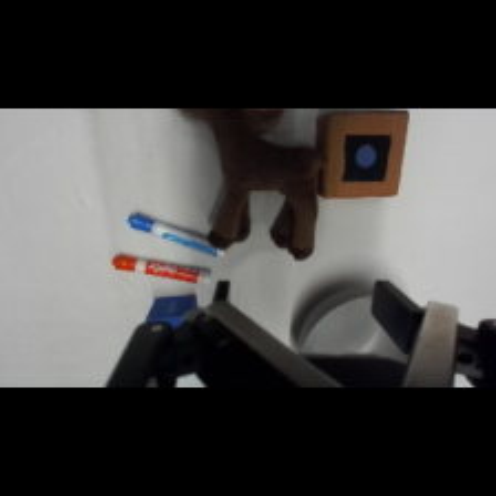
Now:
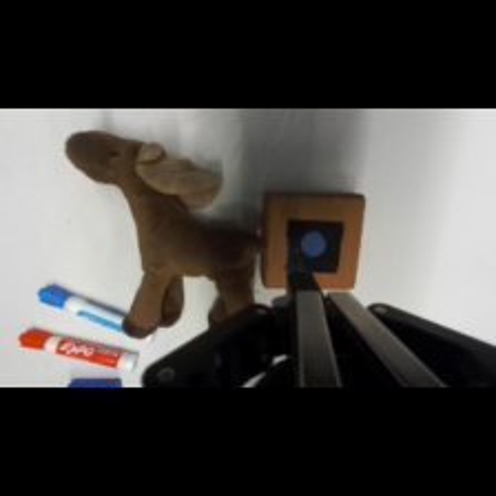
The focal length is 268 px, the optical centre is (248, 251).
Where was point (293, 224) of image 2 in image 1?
[350, 139]
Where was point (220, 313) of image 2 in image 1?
[286, 225]
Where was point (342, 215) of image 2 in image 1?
[389, 129]
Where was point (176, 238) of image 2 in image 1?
[257, 154]
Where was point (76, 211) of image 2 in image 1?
[156, 144]
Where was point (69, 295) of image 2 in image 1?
[154, 221]
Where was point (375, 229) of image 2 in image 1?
[409, 146]
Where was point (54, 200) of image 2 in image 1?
[136, 135]
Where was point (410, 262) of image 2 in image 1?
[437, 175]
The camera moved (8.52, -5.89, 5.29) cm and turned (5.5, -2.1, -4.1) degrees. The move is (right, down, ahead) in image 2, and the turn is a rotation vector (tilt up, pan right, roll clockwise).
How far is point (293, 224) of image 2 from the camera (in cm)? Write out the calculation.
Match in image 1: (350, 139)
Lens distortion: small
Without the rotation = (350, 139) rotated by (-5.5, 2.1, 4.1) degrees = (365, 174)
Disparity in x = 365 - 293 = 72 px
Pixels from centre = 365 - 248 = 117 px
Depth = (focal length * move right - pixels from centre * move ahead) / disparity = (268 * 8.52 - 117 * 5.29) / 72 = (2283.36 - 618.93) / 72 = 1664.43 / 72 = 23.1 cm
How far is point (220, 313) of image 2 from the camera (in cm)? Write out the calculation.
Match in image 1: (286, 225)
Lens distortion: small
Without the rotation = (286, 225) rotated by (-5.5, 2.1, 4.1) degrees = (297, 254)
Disparity in x = 297 - 220 = 77 px
Pixels from centre = 297 - 248 = 49 px
Depth = (focal length * move right - pixels from centre * move ahead) / disparity = (268 * 8.52 - 49 * 5.29) / 77 = (2283.36 - 259.21) / 77 = 2024.15 / 77 = 26.3 cm
